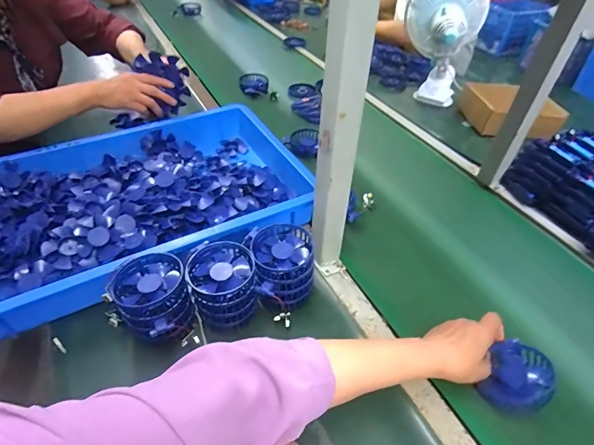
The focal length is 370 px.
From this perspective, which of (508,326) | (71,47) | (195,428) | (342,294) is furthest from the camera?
(71,47)

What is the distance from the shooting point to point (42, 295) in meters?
0.487

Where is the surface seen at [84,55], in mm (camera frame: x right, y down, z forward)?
(-585, -459, 1023)

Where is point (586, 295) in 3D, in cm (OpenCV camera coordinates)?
(46.1, 11.6, 59.3)

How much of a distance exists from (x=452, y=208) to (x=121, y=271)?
0.578m

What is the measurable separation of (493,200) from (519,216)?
52 millimetres

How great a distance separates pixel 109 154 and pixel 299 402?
2.042 ft

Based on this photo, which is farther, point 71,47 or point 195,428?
point 71,47

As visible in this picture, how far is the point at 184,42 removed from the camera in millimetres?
1472

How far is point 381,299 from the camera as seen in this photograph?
742mm

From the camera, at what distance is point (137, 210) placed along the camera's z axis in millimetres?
605

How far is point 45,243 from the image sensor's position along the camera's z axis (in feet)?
1.840

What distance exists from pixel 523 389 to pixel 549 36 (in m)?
0.531

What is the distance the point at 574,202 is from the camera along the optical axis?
683mm

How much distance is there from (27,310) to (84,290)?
0.233 ft

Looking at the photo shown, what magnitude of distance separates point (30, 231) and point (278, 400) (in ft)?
1.649

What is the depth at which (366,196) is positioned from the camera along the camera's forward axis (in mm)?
720

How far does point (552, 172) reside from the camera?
2.346 feet

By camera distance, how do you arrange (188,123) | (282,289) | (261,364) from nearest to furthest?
(261,364)
(282,289)
(188,123)

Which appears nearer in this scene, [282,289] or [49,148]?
[282,289]

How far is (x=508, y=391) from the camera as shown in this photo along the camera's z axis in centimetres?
45.6

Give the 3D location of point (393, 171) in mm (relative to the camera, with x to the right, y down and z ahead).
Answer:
(183, -97, 708)

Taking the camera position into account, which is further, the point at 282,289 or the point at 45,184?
the point at 45,184
